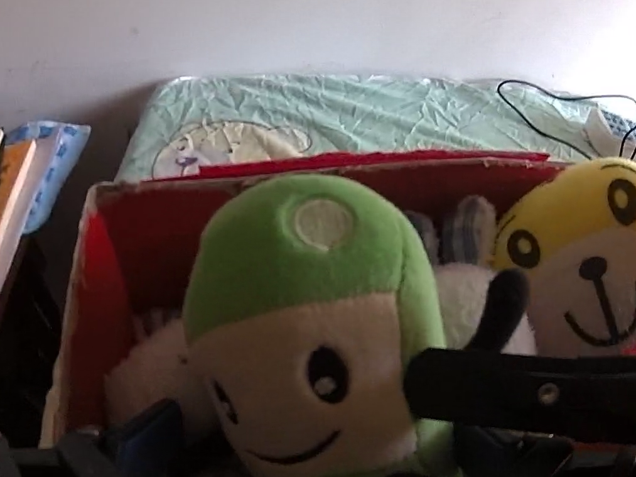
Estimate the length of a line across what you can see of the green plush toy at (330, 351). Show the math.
True size ≈ 6.1 cm
Edge pixels: (197, 373), (444, 334)
Size in pixels = √((444 - 197)² + (373 - 334)²) = 250 px
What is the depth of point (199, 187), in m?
0.194
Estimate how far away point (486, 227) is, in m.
0.212
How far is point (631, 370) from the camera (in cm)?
7.3
